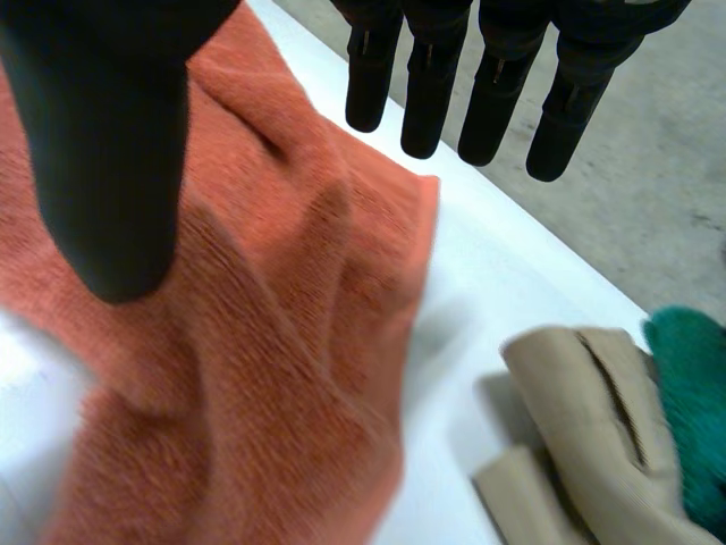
What's the depth of the point at (531, 212) in this frame?
54.2 centimetres or so.
How far is the point at (718, 151) from where the picture was taken?
I'd say 43.5 centimetres.
quick check: the point at (479, 174) or the point at (56, 377) closer to cam?
The closer one is the point at (56, 377).
Tell me how much more distant the point at (682, 85) is than the point at (22, 409).
It's 32.7 centimetres deeper.
At what distance from the camera does the point at (558, 315) appear?
Close to 33.4 centimetres.
Calculate the distance from the point at (479, 174) to the point at (531, 212).
Roughly 7.9 centimetres in a straight line.
What distance is there between the point at (718, 151) and the point at (56, 377)?
Around 55.7 centimetres, point to point.
How far apart, point to point, are the point at (22, 409) and the point at (682, 85)?
56.1 centimetres or so.
